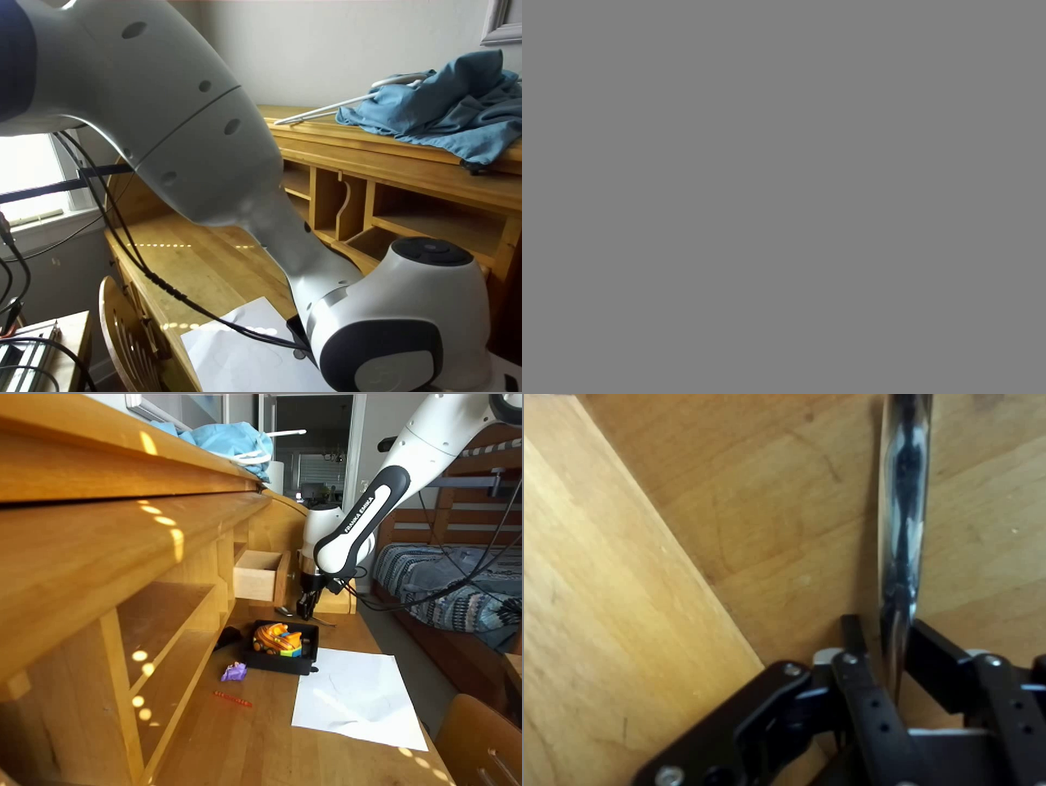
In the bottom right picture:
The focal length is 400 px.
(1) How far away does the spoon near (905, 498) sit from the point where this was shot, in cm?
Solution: ~12.4 cm.
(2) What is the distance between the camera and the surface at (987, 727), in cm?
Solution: ~8.9 cm.
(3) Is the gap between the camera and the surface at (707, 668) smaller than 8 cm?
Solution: No.
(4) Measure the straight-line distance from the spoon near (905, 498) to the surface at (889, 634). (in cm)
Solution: ~5.0 cm.
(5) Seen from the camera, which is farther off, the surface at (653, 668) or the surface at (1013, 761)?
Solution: The surface at (653, 668).
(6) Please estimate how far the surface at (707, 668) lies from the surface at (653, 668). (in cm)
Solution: ~2.5 cm.
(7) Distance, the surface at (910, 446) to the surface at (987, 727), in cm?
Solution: ~8.2 cm.
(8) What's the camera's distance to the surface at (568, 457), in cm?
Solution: ~13.4 cm.
